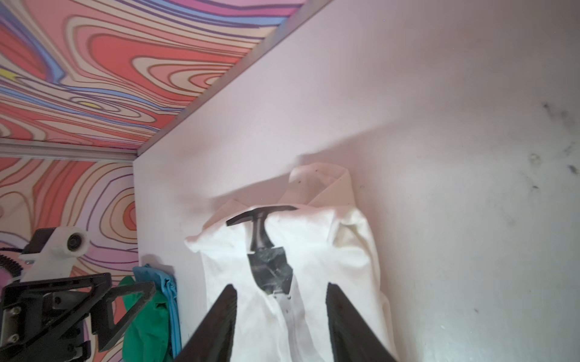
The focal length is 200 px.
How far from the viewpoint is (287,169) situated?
0.244 meters

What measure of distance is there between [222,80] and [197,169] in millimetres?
159

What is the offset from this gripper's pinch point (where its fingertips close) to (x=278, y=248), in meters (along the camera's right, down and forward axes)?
(0.000, 0.015, 0.114)

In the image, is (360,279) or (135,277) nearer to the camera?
(360,279)

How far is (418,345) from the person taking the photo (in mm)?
159

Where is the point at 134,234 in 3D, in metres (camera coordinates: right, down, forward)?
(-0.482, 0.170, 0.675)

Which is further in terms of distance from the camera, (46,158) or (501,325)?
(46,158)

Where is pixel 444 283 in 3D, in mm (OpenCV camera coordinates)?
(121, 71, 149)

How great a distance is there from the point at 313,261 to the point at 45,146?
0.737 metres

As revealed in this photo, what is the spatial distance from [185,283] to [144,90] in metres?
0.362

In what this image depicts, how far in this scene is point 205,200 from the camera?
1.204ft

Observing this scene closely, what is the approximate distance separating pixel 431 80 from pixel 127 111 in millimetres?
531

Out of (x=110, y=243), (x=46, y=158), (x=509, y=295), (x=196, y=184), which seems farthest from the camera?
(x=110, y=243)

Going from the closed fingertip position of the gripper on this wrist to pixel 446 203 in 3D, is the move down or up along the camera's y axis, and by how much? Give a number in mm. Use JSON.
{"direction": "up", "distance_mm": 34}

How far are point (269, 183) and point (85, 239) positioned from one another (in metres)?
0.268

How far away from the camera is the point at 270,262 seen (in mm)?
220

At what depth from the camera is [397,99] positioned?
0.551 ft

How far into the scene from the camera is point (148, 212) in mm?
566

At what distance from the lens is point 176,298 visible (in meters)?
0.443

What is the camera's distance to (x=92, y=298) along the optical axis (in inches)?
7.81

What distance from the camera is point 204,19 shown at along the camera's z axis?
0.256 meters

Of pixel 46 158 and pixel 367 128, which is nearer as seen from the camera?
pixel 367 128

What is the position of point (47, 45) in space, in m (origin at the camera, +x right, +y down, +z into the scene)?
(-0.309, -0.168, 0.270)

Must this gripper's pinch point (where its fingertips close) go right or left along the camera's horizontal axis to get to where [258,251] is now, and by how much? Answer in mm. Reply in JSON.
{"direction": "left", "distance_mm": 22}

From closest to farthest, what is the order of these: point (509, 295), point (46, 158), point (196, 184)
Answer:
point (509, 295) → point (196, 184) → point (46, 158)

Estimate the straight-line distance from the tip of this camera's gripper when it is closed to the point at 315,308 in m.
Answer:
0.120

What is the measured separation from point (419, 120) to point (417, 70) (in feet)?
0.123
